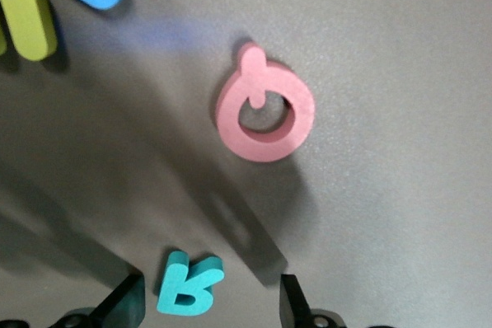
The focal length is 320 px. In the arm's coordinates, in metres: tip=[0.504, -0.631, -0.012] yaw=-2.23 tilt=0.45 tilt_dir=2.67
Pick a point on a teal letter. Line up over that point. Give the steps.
Teal letter: at (189, 284)
Going straight down, the gripper lands at: (210, 296)
Offset right in the image ≈ -0.008 m
Offset up in the image ≈ 0.024 m
Image right, in the arm's axes = (cos(yaw), sin(yaw)) = (cos(-2.23), sin(-2.23)) = (-0.612, -0.790)
Image up, in the arm's axes = (-sin(yaw), cos(yaw)) = (0.790, -0.612)
Move = offset right × image right + offset up × image up = -0.008 × (-0.612, -0.790) + 0.024 × (0.790, -0.612) = (0.024, -0.008) m
Target = tip + move = (0.504, -0.631) + (0.024, -0.008) = (0.528, -0.639) m
Distance to move = √(0.024² + (-0.008)²) = 0.025 m
Lined up before the move (within 0.02 m)? 0.025 ≥ 0.02, so no
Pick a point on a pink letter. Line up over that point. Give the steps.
Pink letter: at (265, 113)
Going straight down, the gripper lands at: (210, 296)
Offset right in the image ≈ 0.024 m
Offset up in the image ≈ 0.100 m
Image right, in the arm's axes = (cos(yaw), sin(yaw)) = (cos(-2.23), sin(-2.23)) = (-0.612, -0.790)
Image up, in the arm's axes = (-sin(yaw), cos(yaw)) = (0.790, -0.612)
Move = offset right × image right + offset up × image up = 0.024 × (-0.612, -0.790) + 0.100 × (0.790, -0.612) = (0.064, -0.080) m
Target = tip + move = (0.504, -0.631) + (0.064, -0.080) = (0.568, -0.711) m
Distance to move = √(0.064² + (-0.080)²) = 0.102 m
Lined up before the move (within 0.02 m)? 0.102 ≥ 0.02, so no
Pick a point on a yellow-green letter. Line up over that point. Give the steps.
Yellow-green letter: at (8, 20)
Going straight down, the gripper lands at: (210, 296)
Offset right in the image ≈ -0.048 m
Offset up in the image ≈ 0.131 m
Image right, in the arm's axes = (cos(yaw), sin(yaw)) = (cos(-2.23), sin(-2.23)) = (-0.612, -0.790)
Image up, in the arm's axes = (-sin(yaw), cos(yaw)) = (0.790, -0.612)
Move = offset right × image right + offset up × image up = -0.048 × (-0.612, -0.790) + 0.131 × (0.790, -0.612) = (0.133, -0.042) m
Target = tip + move = (0.504, -0.631) + (0.133, -0.042) = (0.637, -0.673) m
Distance to move = √(0.133² + (-0.042)²) = 0.139 m
Lined up before the move (within 0.02 m)? 0.139 ≥ 0.02, so no
